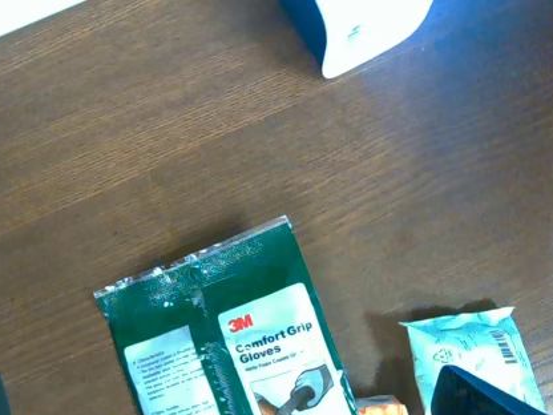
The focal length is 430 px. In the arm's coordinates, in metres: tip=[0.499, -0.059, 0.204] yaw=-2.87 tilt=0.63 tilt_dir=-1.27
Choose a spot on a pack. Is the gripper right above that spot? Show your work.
Pack: pixel (231, 365)
Spot straight below the gripper: (226, 342)
Error right in the picture ≈ 0.003 m
Error up in the picture ≈ -0.014 m
Picture right, in the arm's axes = (cos(yaw), sin(yaw)) = (cos(-2.87), sin(-2.87)) = (-0.963, -0.268)
Picture up, in the arm's axes = (-sin(yaw), cos(yaw)) = (0.268, -0.963)
Move = error right × picture right + error up × picture up = 0.003 × (-0.963, -0.268) + (-0.014) × (0.268, -0.963) = (-0.007, 0.013) m
Target = tip + move = (0.499, -0.059) + (-0.007, 0.013) = (0.492, -0.046) m
Distance to move = √((-0.007)² + 0.013²) = 0.015 m
Lined up (within 0.02 m)? 0.015 < 0.02, so yes
